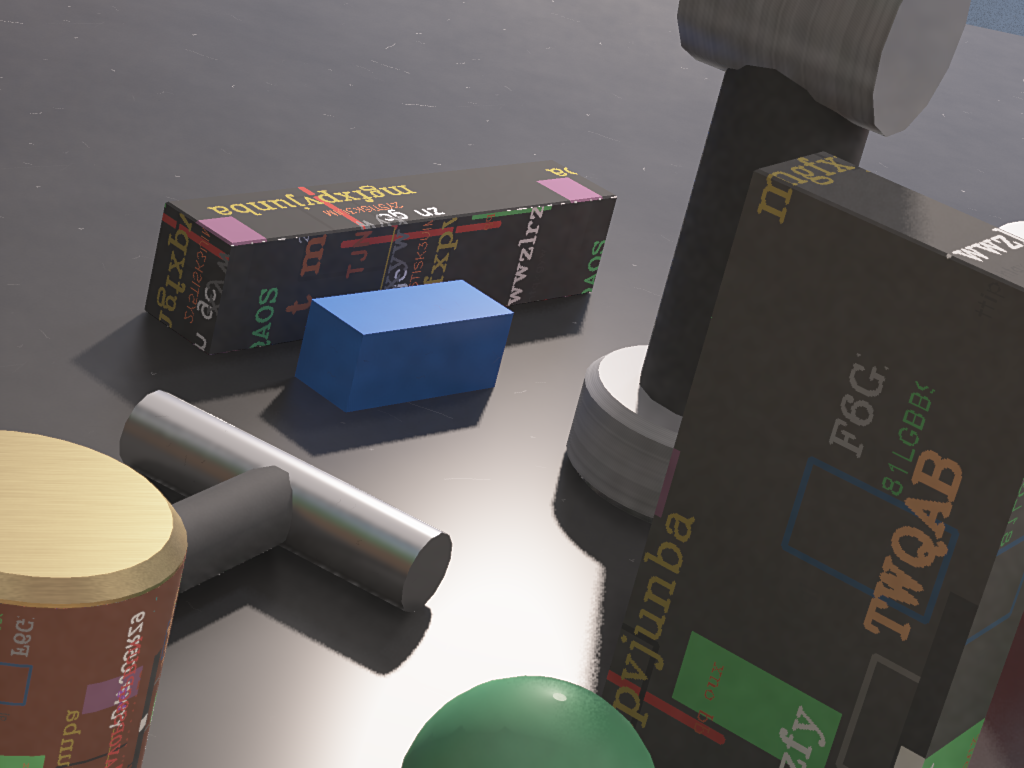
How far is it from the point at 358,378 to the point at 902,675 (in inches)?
11.38

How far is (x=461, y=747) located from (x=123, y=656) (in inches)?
3.99

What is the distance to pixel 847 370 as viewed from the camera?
2.206 feet

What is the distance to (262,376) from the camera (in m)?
0.93

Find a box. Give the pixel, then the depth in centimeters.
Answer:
[370,245], 96.6 centimeters

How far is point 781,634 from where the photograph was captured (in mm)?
701

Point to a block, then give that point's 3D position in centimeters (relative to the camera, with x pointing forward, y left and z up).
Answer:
(402, 344), at (92.0, 3.9, 1.4)

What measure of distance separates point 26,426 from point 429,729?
0.849 ft

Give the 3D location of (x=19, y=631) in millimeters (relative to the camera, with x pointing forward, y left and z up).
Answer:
(544, 102, -52)

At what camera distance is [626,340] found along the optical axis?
1.04 metres

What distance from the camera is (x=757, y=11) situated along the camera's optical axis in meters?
0.83

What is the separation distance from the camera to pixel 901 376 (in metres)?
0.66

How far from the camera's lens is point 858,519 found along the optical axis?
26.75 inches

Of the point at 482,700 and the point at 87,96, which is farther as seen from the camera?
the point at 87,96

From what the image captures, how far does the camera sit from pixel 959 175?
135.3 centimetres

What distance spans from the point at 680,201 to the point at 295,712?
530 millimetres

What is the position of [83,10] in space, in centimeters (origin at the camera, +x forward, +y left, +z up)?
(125.9, 20.6, 18.0)

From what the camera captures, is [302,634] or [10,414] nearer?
[302,634]
